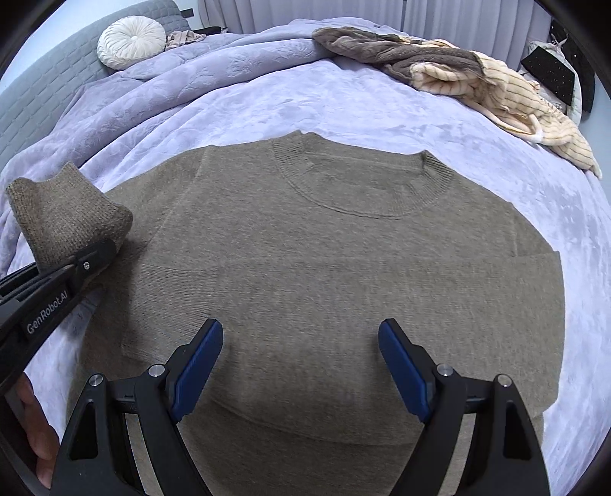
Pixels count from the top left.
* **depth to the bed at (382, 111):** 25.2cm.
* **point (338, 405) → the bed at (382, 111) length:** 32.5cm.
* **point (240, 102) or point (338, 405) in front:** Point (338, 405).
